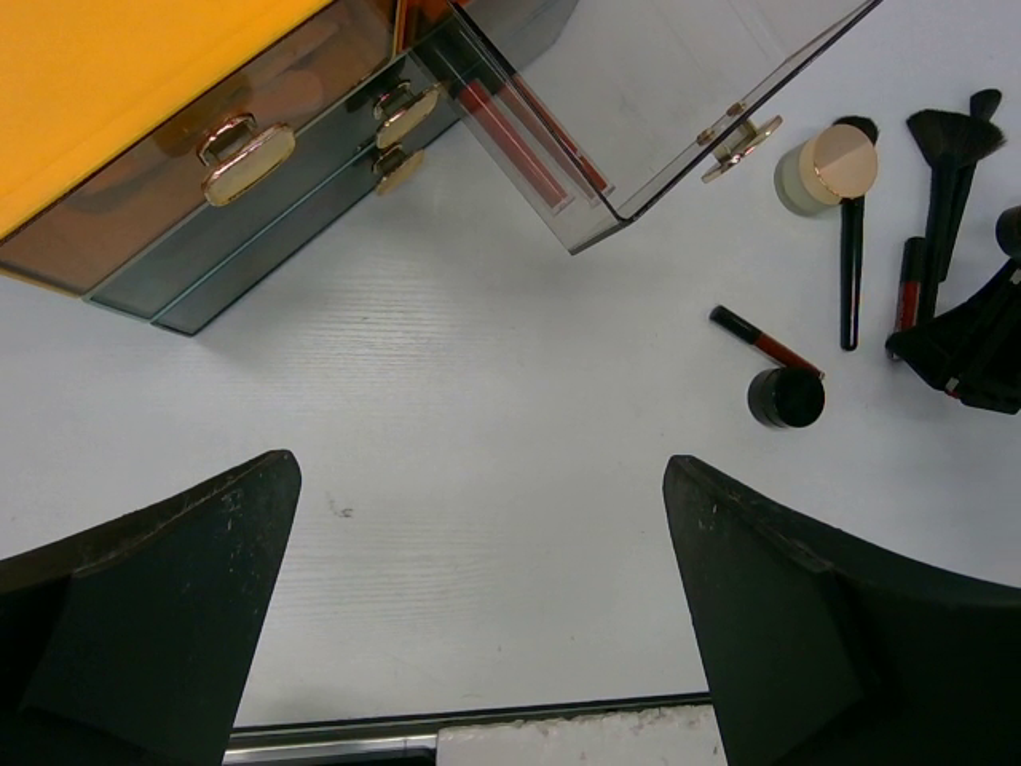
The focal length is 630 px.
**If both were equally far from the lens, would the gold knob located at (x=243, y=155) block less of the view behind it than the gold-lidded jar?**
yes

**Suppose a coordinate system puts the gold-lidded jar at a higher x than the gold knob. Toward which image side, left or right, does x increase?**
right

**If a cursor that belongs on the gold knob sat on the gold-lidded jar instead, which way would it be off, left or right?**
right

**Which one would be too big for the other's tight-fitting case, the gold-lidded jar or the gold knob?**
the gold-lidded jar

